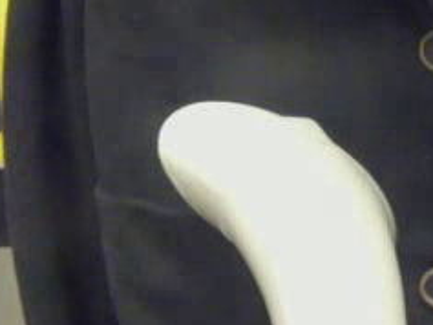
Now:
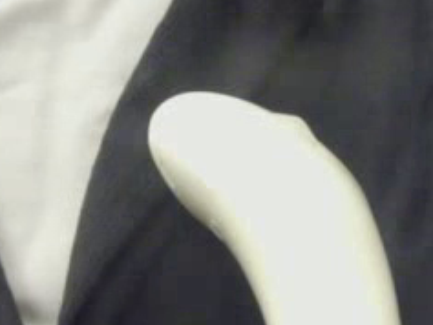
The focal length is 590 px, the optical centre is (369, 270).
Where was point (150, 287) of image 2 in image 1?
out of view
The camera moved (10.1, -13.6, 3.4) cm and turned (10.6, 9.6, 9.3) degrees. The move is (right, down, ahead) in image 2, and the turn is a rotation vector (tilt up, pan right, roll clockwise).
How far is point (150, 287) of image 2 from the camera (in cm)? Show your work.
In image 1: out of view, so can't triangulate
Estimated depth ≈ 24.0 cm
